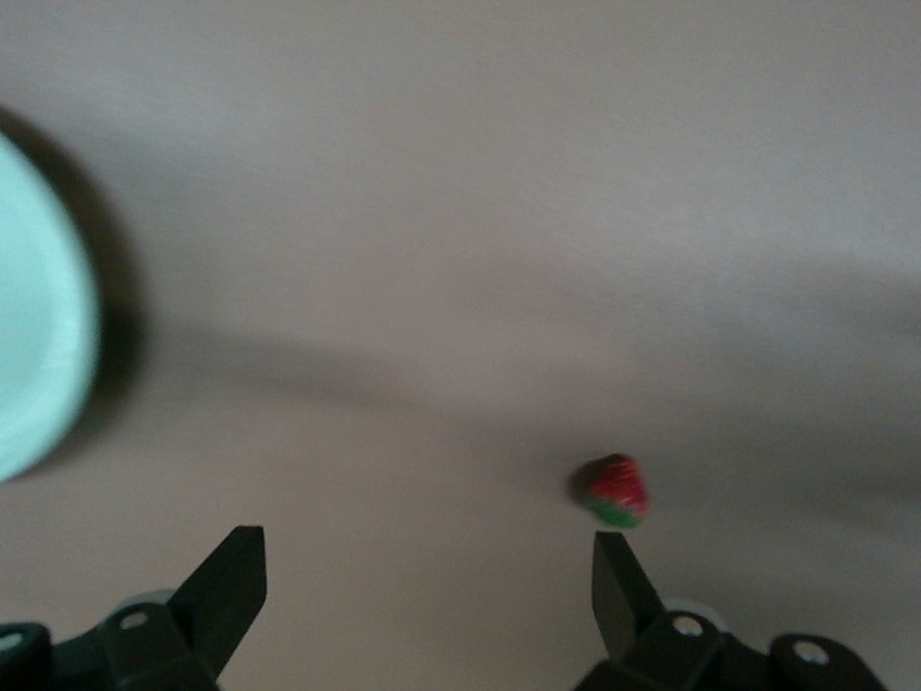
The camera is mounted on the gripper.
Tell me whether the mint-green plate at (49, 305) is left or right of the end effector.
left
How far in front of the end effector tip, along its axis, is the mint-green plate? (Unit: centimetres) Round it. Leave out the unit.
11
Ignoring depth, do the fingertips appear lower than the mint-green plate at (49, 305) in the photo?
yes
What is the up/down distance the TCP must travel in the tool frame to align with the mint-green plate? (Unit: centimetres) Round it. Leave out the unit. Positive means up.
+8
